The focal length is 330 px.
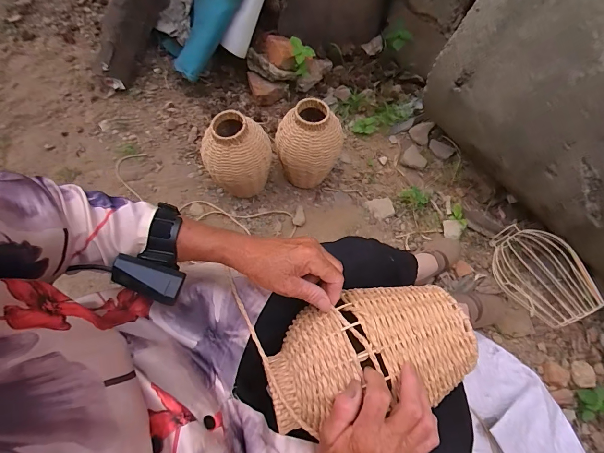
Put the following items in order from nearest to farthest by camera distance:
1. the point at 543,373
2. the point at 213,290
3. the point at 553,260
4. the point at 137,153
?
the point at 213,290
the point at 543,373
the point at 553,260
the point at 137,153

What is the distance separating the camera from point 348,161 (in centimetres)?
106.9

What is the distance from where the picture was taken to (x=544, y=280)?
90.6cm

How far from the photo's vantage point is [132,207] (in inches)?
13.70

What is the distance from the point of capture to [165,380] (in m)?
0.300

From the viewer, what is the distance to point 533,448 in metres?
0.718

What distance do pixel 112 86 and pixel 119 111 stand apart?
0.089 metres

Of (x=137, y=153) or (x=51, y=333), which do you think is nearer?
(x=51, y=333)

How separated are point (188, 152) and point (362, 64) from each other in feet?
2.350

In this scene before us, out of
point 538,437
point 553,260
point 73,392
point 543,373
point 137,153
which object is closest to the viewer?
point 73,392

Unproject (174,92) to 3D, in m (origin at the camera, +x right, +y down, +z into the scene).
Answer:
(-0.449, -0.469, 1.153)

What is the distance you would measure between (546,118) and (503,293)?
17.88 inches

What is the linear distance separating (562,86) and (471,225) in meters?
0.412

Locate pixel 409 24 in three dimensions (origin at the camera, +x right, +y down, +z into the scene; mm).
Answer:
(391, -735, 1194)

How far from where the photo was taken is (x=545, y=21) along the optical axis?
2.199ft

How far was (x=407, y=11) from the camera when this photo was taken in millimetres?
1171

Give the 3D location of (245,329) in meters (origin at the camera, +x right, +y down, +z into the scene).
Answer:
(-0.070, 0.127, 0.404)

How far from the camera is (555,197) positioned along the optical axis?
738 millimetres

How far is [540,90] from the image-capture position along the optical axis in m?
0.694

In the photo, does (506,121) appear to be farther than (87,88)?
No

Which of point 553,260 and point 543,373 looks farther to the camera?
point 553,260

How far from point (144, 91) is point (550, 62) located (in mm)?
1162

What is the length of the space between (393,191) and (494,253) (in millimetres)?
332
